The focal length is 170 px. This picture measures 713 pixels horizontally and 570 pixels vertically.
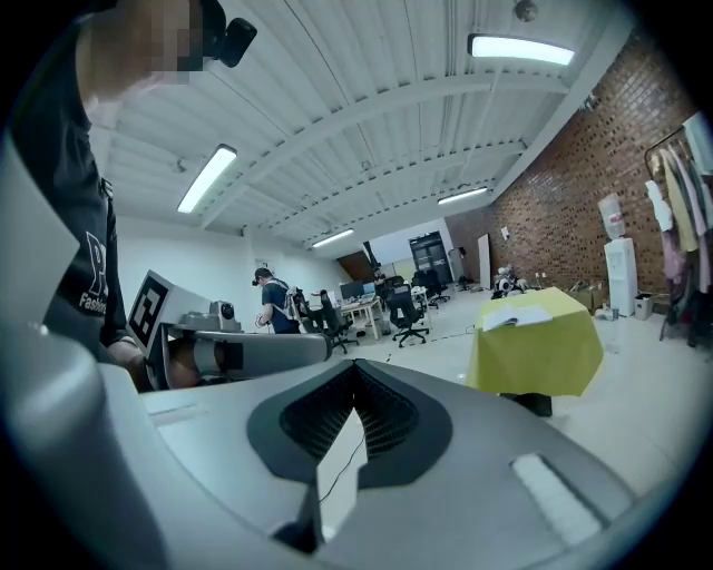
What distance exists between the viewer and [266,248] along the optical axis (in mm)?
3480

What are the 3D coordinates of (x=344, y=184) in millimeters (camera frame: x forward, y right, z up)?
(2785, -232, 1690)

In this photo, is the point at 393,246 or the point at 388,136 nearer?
the point at 388,136

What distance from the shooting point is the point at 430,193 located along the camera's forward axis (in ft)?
12.358

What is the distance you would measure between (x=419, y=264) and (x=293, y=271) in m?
4.208

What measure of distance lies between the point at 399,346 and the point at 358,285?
190.7 cm

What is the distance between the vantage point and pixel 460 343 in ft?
6.937

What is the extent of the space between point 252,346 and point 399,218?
16.212 ft

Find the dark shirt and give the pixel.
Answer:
(95,284)

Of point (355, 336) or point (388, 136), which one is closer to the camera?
point (388, 136)

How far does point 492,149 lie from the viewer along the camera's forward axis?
82.51 inches

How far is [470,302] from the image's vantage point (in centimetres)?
395.5

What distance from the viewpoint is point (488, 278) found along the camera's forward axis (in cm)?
475.5

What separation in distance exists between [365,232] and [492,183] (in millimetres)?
3778

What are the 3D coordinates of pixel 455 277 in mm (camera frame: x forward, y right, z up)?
(6032, 3781, 32)

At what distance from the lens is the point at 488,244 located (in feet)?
15.175

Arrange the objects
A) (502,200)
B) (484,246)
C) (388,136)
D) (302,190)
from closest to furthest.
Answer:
(388,136) < (302,190) < (502,200) < (484,246)

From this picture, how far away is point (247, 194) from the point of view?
2257mm
